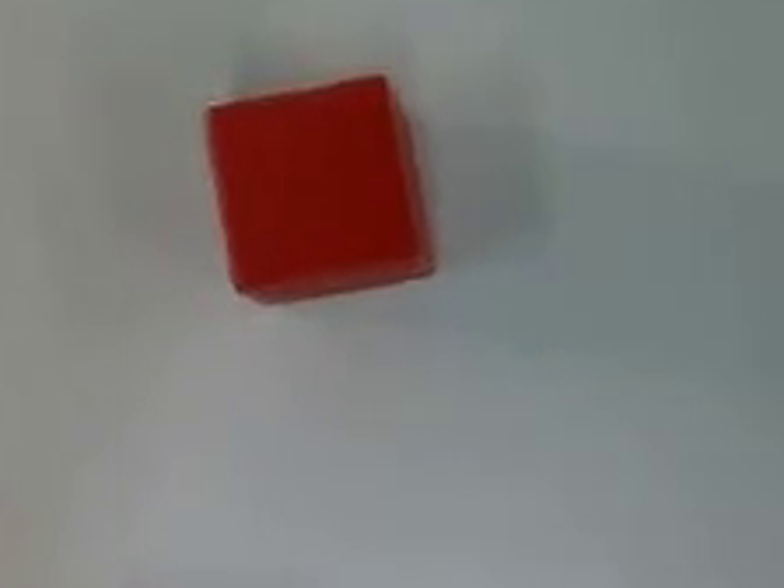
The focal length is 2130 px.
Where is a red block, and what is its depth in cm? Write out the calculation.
Location: (320, 201)
Edge pixels: (301, 92), (337, 292)
Apparent span = sqrt((337 - 301)**2 + (292 - 92)**2) = 203 px
True span ~ 3.2 cm
Distance = focal length * true span / apparent span = 2130 * 3.2 / 203 = 33.6 cm
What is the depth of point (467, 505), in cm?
34.4
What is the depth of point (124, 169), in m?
0.355
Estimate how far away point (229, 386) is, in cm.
34.8
